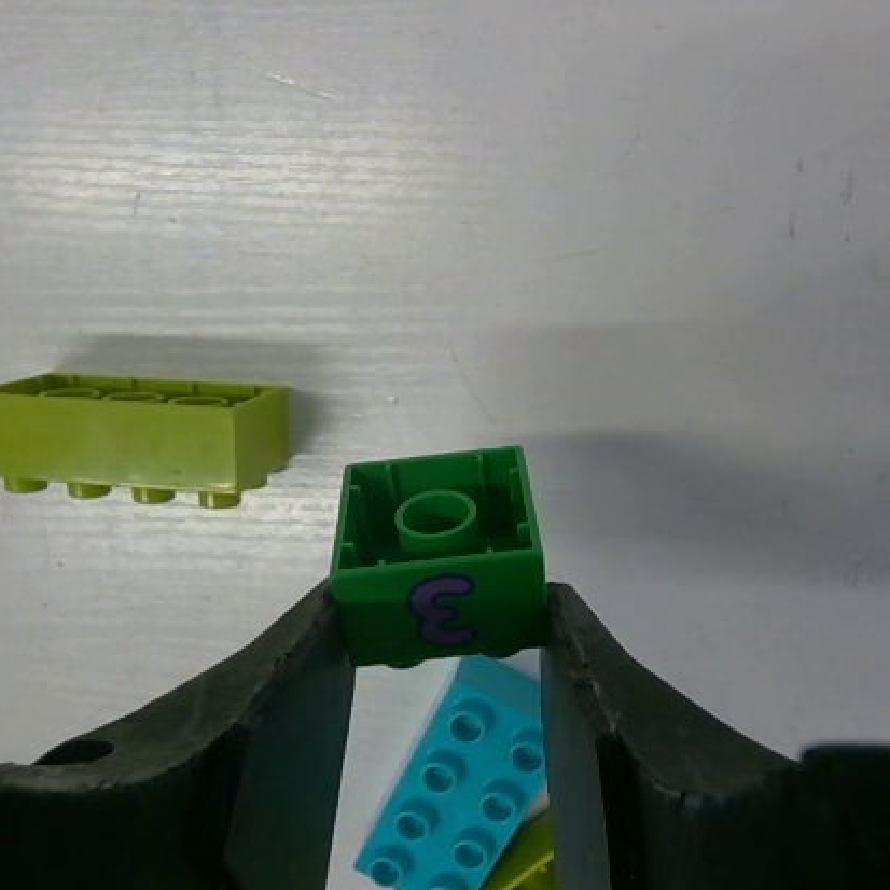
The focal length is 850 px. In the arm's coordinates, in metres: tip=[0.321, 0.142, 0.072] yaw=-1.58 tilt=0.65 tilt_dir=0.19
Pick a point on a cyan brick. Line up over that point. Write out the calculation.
Cyan brick: at (457, 802)
Spot straight below the gripper: (448, 600)
Gap right in the image ≈ -0.008 m
Gap up in the image ≈ -0.071 m
Image right, in the arm's axes = (cos(yaw), sin(yaw)) = (cos(-1.58), sin(-1.58)) = (-0.009, -1.000)
Image up, in the arm's axes = (-sin(yaw), cos(yaw)) = (1.000, -0.009)
Move = gap right × image right + gap up × image up = -0.008 × (-0.009, -1.000) + (-0.071) × (1.000, -0.009) = (-0.071, 0.009) m
New position = tip + move = (0.321, 0.142) + (-0.071, 0.009) = (0.250, 0.151) m
Distance to move = √((-0.071)² + 0.009²) = 0.072 m
Lined up to begin with (within 0.02 m)? 0.072 ≥ 0.02, so no
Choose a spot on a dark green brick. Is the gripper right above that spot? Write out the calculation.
Dark green brick: at (438, 554)
Spot straight below the gripper: (448, 600)
Gap right in the image ≈ 0.001 m
Gap up in the image ≈ 0.012 m
Image right, in the arm's axes = (cos(yaw), sin(yaw)) = (cos(-1.58), sin(-1.58)) = (-0.009, -1.000)
Image up, in the arm's axes = (-sin(yaw), cos(yaw)) = (1.000, -0.009)
Move = gap right × image right + gap up × image up = 0.001 × (-0.009, -1.000) + 0.012 × (1.000, -0.009) = (0.012, -0.001) m
New position = tip + move = (0.321, 0.142) + (0.012, -0.001) = (0.333, 0.141) m
Distance to move = √(0.012² + (-0.001)²) = 0.012 m
Lined up (within 0.02 m)? 0.012 < 0.02, so yes
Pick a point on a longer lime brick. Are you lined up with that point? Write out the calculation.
Longer lime brick: at (128, 438)
Spot straight below the gripper: (448, 600)
Gap right in the image ≈ -0.076 m
Gap up in the image ≈ 0.022 m
Image right, in the arm's axes = (cos(yaw), sin(yaw)) = (cos(-1.58), sin(-1.58)) = (-0.009, -1.000)
Image up, in the arm's axes = (-sin(yaw), cos(yaw)) = (1.000, -0.009)
Move = gap right × image right + gap up × image up = -0.076 × (-0.009, -1.000) + 0.022 × (1.000, -0.009) = (0.023, 0.076) m
New position = tip + move = (0.321, 0.142) + (0.023, 0.076) = (0.344, 0.218) m
Distance to move = √(0.023² + 0.076²) = 0.079 m
Lined up (within 0.02 m)? 0.079 ≥ 0.02, so no
